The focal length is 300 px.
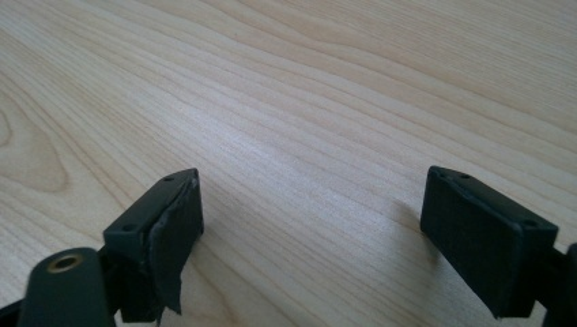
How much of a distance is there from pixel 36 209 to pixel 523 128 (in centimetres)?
19.5

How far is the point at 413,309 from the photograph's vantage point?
0.09 meters

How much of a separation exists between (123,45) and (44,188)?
0.08 m

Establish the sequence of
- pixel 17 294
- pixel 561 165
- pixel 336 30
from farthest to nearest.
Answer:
pixel 336 30 > pixel 561 165 > pixel 17 294

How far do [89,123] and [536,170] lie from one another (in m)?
0.18

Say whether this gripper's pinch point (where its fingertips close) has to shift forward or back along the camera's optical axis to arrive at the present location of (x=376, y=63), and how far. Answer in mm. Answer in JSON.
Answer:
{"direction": "forward", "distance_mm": 31}

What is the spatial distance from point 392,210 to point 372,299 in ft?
0.10

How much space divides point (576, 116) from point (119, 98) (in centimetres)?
20.1

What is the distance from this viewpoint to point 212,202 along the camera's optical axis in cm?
10.8

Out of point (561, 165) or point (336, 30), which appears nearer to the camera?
point (561, 165)

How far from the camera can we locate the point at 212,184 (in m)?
0.11

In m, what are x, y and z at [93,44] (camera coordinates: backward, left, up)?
(-0.148, 0.098, 0.060)

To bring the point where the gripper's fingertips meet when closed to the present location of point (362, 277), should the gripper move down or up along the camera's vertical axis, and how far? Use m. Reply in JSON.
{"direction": "down", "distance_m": 0.031}

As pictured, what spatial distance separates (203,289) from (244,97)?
0.260ft

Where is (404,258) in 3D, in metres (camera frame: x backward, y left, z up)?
(-0.100, -0.039, -0.032)

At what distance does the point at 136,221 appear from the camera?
2.41 inches

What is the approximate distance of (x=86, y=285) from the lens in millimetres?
51

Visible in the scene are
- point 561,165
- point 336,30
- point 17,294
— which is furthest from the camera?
point 336,30

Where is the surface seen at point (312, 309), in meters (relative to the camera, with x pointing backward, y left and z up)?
(-0.091, -0.008, -0.045)

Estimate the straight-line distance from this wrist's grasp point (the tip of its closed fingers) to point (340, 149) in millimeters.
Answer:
19

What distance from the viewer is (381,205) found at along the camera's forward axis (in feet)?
0.35

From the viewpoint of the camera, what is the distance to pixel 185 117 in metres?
0.13

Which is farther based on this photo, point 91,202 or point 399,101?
point 399,101

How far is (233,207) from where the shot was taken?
107 mm

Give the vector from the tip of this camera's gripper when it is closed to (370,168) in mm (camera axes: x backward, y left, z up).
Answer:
(-3, -23, 5)

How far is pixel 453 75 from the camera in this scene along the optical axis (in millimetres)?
140
